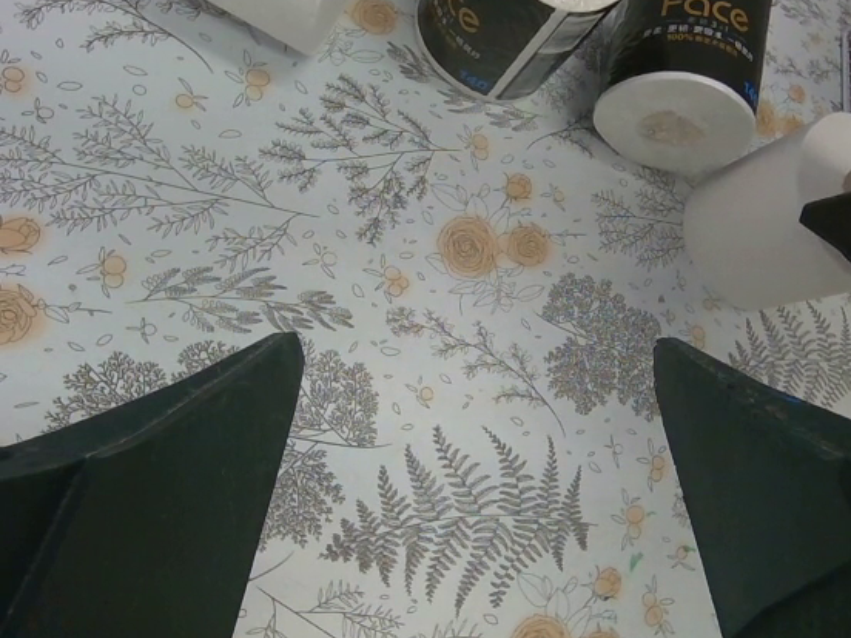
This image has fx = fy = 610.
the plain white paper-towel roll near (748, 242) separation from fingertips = 29.9cm
